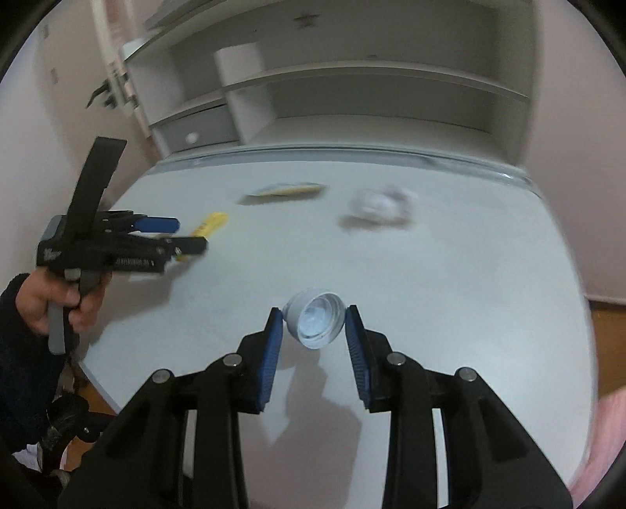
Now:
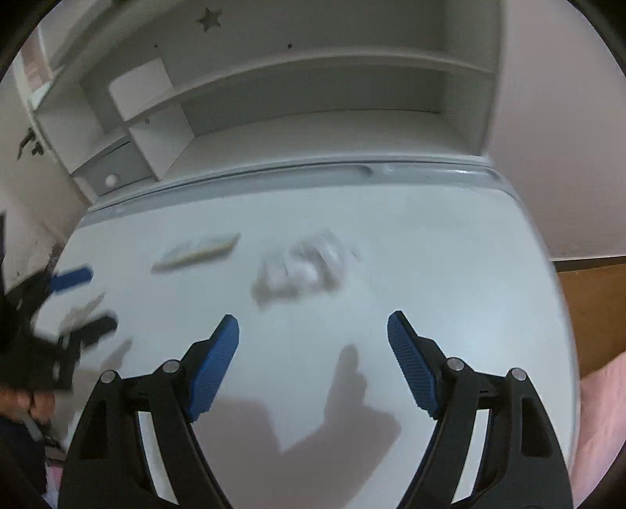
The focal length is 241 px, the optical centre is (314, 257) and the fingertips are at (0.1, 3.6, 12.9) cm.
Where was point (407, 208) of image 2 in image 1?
[459, 189]
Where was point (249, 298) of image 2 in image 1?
[335, 226]
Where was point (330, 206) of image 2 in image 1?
[400, 178]
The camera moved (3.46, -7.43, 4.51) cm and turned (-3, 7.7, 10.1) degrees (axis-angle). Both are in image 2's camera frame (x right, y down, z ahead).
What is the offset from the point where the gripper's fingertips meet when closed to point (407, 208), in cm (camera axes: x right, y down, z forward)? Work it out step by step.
In image 1: (459, 189)
Lens distortion: too large to triangulate
Depth ≈ 21.0 cm
Right of the camera ≈ 8.7 cm
Down from the camera ≈ -4.5 cm
From the fingertips = (right, down, depth) − fingertips = (8.7, -4.5, 21.0) − (0.1, 3.6, 12.9) = (8.6, -8.1, 8.1) cm
Would closing now pinch that exact spot? no
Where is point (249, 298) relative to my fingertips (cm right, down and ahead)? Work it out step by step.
In image 1: (335, 226)
Lens distortion: small
Corrected for the turn = (335, 226) rotated by (3, -7.7, -10.1) degrees = (296, 213)
Disparity in y = 213 − 298 = -85 px
Pixels from centre = 213 − 257 = -44 px
Depth = (focal length × move down − pixels from centre × move ahead) ÷ disparity = (241 × (-7.43) − (-44) × 4.51) ÷ (-85) = (-1790.63 − (-198.44)) ÷ (-85) = -1592.19 ÷ (-85) = 18.7 cm
Right of the camera ≈ -5.2 cm
Down from the camera ≈ 3.3 cm
From the fingertips = (right, down, depth) − fingertips = (-5.2, 3.3, 18.7) − (0.1, 3.6, 12.9) = (-5.3, -0.3, 5.8) cm
Would closing now pinch that exact spot? no
